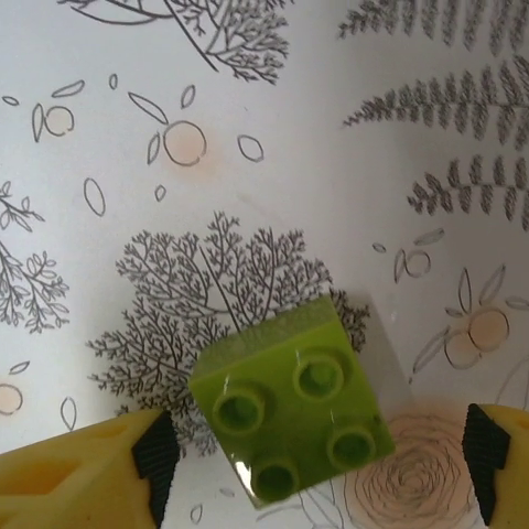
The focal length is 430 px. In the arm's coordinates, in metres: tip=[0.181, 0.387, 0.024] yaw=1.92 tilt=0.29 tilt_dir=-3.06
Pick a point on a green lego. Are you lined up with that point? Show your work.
Green lego: at (294, 413)
Spot straight below the gripper: (320, 428)
Error right in the picture ≈ -0.006 m
Error up in the picture ≈ 0.007 m
Picture right, in the arm's axes = (cos(yaw), sin(yaw)) = (cos(1.92), sin(1.92)) = (-0.342, 0.940)
Picture up, in the arm's axes = (-sin(yaw), cos(yaw)) = (-0.940, -0.342)
Move = error right × picture right + error up × picture up = -0.006 × (-0.342, 0.940) + 0.007 × (-0.940, -0.342) = (-0.005, -0.008) m
New position = tip + move = (0.181, 0.387) + (-0.005, -0.008) = (0.176, 0.379) m
Distance to move = √((-0.005)² + (-0.008)²) = 0.009 m
Lined up (within 0.02 m)? 0.009 < 0.02, so yes
